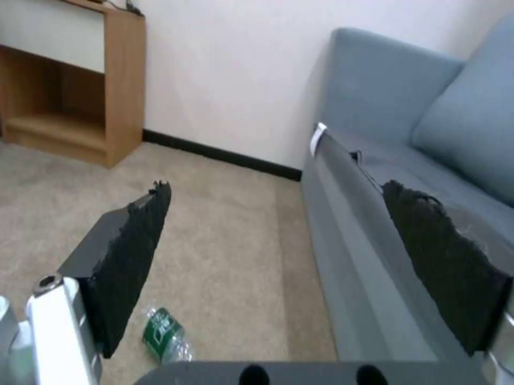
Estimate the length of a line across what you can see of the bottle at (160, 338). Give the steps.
Real size ≈ 7.2 cm
Edges: (145, 344), (183, 330)
Apparent size = √((183 − 145)² + (344 − 330)²) = 40 px
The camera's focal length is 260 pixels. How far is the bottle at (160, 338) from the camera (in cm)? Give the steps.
Distance from the camera = focal length × real size / apparent size = 260 × 7.2 / 40 = 46.8 cm
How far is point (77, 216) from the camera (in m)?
0.77
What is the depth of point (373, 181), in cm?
55.6
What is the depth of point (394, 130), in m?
1.10
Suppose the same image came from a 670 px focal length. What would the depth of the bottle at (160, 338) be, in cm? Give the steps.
Distance from the camera = focal length × real size / apparent size = 670 × 7.2 / 40 = 120.6 cm
